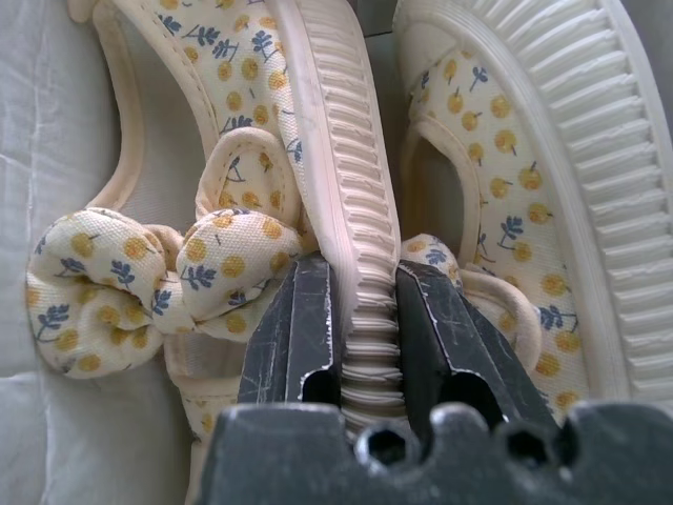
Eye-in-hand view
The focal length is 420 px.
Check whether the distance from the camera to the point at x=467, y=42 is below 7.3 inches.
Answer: yes
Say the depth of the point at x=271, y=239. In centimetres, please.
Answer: I'd estimate 9.6 centimetres.
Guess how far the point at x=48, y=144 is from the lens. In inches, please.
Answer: It's roughly 4.9 inches from the lens.
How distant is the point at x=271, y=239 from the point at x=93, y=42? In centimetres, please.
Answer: 11.0 centimetres or so.
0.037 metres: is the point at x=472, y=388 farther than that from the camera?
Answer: yes
